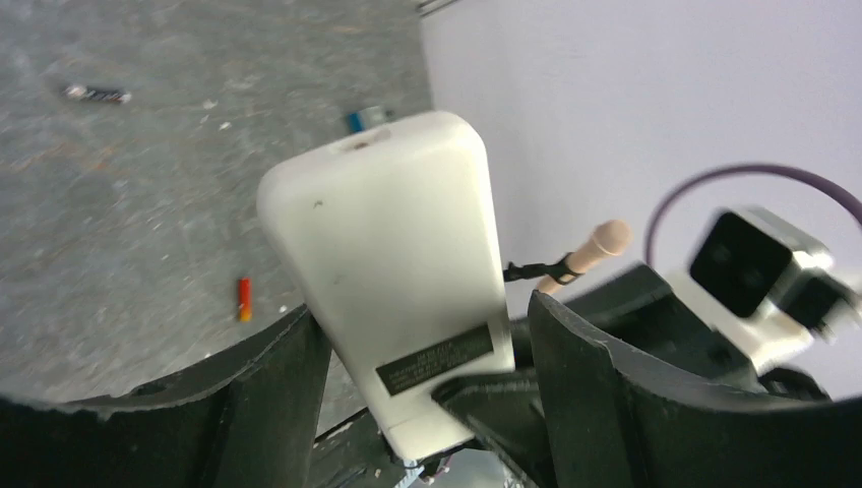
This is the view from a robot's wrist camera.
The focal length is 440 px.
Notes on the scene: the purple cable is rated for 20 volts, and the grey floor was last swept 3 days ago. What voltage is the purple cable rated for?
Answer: 20 volts
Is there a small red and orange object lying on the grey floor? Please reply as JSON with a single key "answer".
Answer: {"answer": "yes"}
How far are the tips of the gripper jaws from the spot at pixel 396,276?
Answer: Roughly 3.8 cm
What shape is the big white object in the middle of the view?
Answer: It is a long block with rounded corners that gets narrower towards the bottom.
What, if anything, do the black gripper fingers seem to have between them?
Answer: A smooth white object with a dark label strip is between the fingers.
